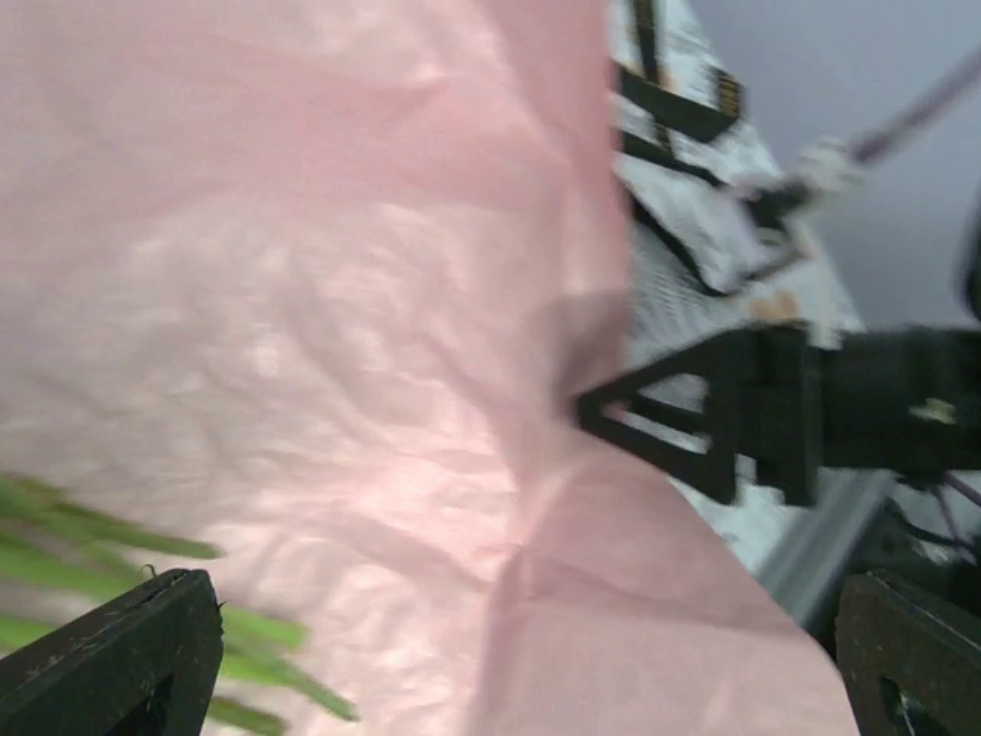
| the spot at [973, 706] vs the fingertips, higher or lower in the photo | Lower |
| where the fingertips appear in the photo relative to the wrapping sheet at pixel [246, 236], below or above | Below |
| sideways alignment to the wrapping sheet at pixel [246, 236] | Left 11.2 centimetres |
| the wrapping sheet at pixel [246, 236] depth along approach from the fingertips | 18.6 centimetres |
